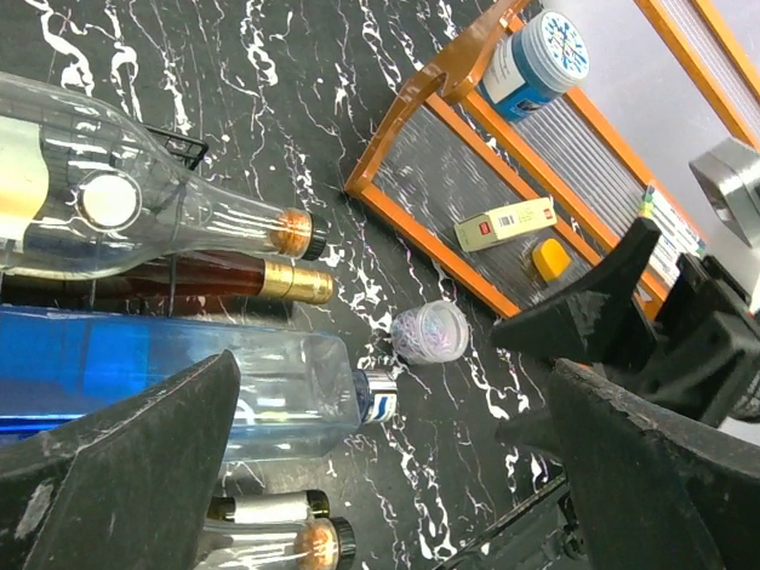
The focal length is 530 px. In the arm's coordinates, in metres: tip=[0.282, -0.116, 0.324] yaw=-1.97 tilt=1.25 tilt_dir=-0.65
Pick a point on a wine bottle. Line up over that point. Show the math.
Wine bottle: pixel (44, 193)
Going straight down, the gripper lands at: (146, 414)
Offset right in the image ≈ -0.088 m
Offset up in the image ≈ 0.078 m
Image right, in the arm's axes = (cos(yaw), sin(yaw)) = (cos(-1.97), sin(-1.97)) = (-0.389, -0.921)
Image up, in the arm's axes = (-sin(yaw), cos(yaw)) = (0.921, -0.389)
Move = offset right * image right + offset up * image up = -0.088 * (-0.389, -0.921) + 0.078 * (0.921, -0.389) = (0.106, 0.051) m
Target = tip + move = (0.282, -0.116) + (0.106, 0.051) = (0.388, -0.065) m
Distance to move = sqrt(0.106^2 + 0.051^2) = 0.118 m
Lined up already (within 0.02 m)? 0.118 >= 0.02, so no
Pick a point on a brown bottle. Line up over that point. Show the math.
Brown bottle: pixel (222, 273)
Going straight down, the gripper lands at: (146, 414)
Offset right in the image ≈ 0.028 m
Offset up in the image ≈ 0.101 m
Image right, in the arm's axes = (cos(yaw), sin(yaw)) = (cos(-1.97), sin(-1.97)) = (-0.389, -0.921)
Image up, in the arm's axes = (-sin(yaw), cos(yaw)) = (0.921, -0.389)
Move = offset right * image right + offset up * image up = 0.028 * (-0.389, -0.921) + 0.101 * (0.921, -0.389) = (0.082, -0.065) m
Target = tip + move = (0.282, -0.116) + (0.082, -0.065) = (0.364, -0.181) m
Distance to move = sqrt(0.082^2 + (-0.065)^2) = 0.105 m
Lined up already (within 0.02 m)? 0.105 >= 0.02, so no
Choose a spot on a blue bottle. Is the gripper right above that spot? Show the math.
Blue bottle: pixel (4, 370)
Going straight down, the gripper lands at: (146, 414)
Offset right in the image ≈ -0.089 m
Offset up in the image ≈ 0.006 m
Image right, in the arm's axes = (cos(yaw), sin(yaw)) = (cos(-1.97), sin(-1.97)) = (-0.389, -0.921)
Image up, in the arm's axes = (-sin(yaw), cos(yaw)) = (0.921, -0.389)
Move = offset right * image right + offset up * image up = -0.089 * (-0.389, -0.921) + 0.006 * (0.921, -0.389) = (0.040, 0.080) m
Target = tip + move = (0.282, -0.116) + (0.040, 0.080) = (0.322, -0.036) m
Distance to move = sqrt(0.040^2 + 0.080^2) = 0.089 m
Lined up (within 0.02 m)? 0.089 >= 0.02, so no
